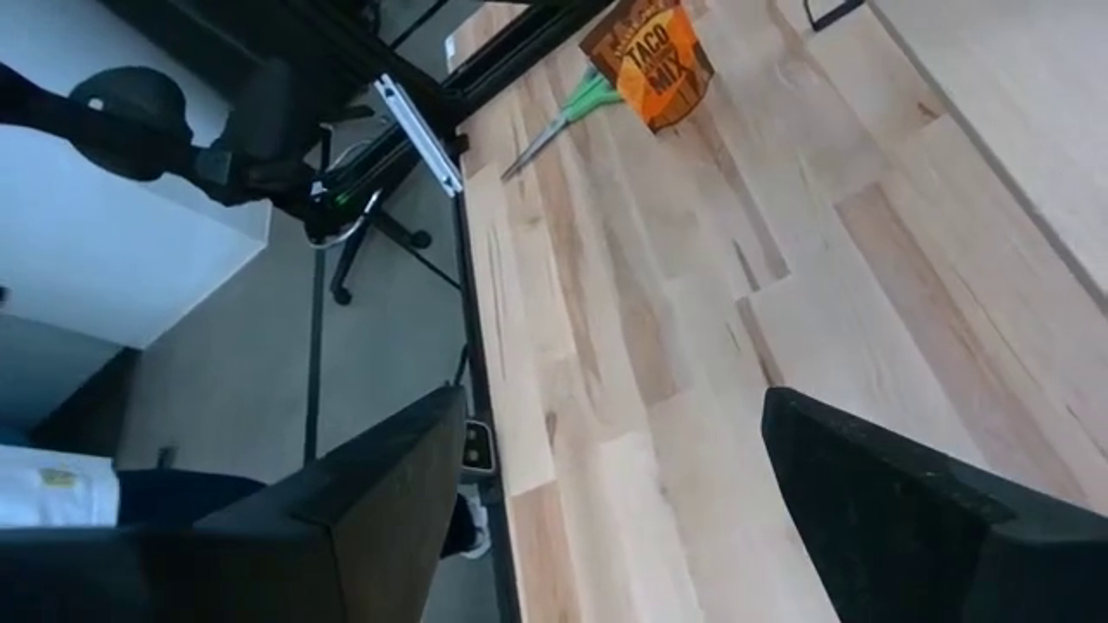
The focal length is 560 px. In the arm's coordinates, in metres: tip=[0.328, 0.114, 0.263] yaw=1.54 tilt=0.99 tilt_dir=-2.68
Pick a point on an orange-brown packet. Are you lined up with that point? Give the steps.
Orange-brown packet: pixel (644, 51)
Where the gripper would land if it went straight down: (874, 529)
Offset right in the image ≈ -0.068 m
Offset up in the image ≈ 0.340 m
Image right, in the arm's axes = (cos(yaw), sin(yaw)) = (cos(1.54), sin(1.54)) = (0.031, 1.000)
Image up, in the arm's axes = (-sin(yaw), cos(yaw)) = (-1.000, 0.031)
Move = offset right × image right + offset up × image up = -0.068 × (0.031, 1.000) + 0.340 × (-1.000, 0.031) = (-0.342, -0.057) m
Target = tip + move = (0.328, 0.114) + (-0.342, -0.057) = (-0.014, 0.057) m
Distance to move = √((-0.342)² + (-0.057)²) = 0.347 m
Lined up (within 0.02 m)? 0.347 ≥ 0.02, so no
